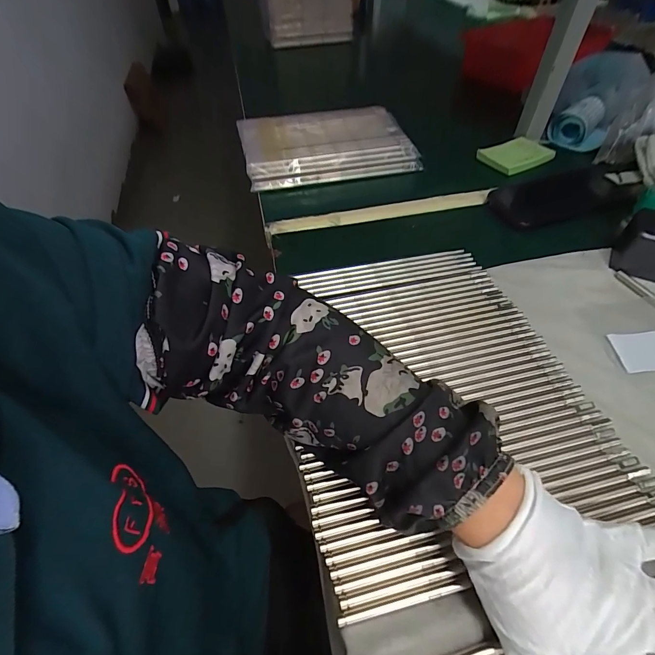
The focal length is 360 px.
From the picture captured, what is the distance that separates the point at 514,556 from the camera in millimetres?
175

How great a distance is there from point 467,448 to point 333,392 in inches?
3.01

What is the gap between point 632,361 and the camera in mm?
324

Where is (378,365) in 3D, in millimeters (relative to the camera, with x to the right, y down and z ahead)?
(29, 22, 209)

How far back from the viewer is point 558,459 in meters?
0.265

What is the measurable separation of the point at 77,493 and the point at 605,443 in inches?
13.53

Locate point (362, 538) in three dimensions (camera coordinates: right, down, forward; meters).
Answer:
(0.023, 0.139, 0.230)

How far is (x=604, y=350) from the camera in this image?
335 millimetres

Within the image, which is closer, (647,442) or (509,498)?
(509,498)

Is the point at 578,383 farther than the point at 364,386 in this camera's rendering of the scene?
Yes

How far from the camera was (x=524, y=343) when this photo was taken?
1.107 ft

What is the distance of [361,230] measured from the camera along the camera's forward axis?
0.493 m

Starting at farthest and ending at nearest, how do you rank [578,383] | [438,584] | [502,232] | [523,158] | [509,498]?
[523,158] > [502,232] > [578,383] > [438,584] > [509,498]

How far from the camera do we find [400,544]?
227mm

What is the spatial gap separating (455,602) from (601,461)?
152 millimetres

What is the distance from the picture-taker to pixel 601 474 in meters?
0.257

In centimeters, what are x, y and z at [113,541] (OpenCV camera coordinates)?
(-10.1, 10.1, 16.4)

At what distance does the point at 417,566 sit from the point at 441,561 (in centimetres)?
1.5

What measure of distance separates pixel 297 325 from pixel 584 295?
0.327 metres

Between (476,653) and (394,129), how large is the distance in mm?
648

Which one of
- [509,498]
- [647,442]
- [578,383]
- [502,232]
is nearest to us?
[509,498]

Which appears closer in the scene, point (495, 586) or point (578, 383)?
point (495, 586)

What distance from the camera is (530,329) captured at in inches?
13.78
